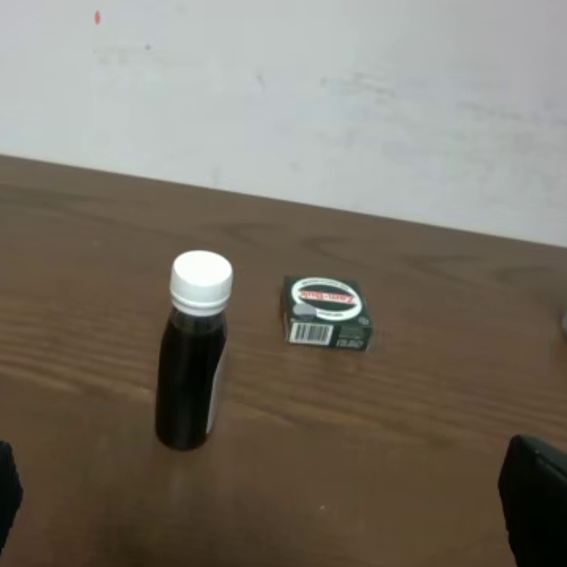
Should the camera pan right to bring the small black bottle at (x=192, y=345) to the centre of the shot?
no
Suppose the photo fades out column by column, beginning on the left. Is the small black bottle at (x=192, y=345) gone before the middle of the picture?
yes
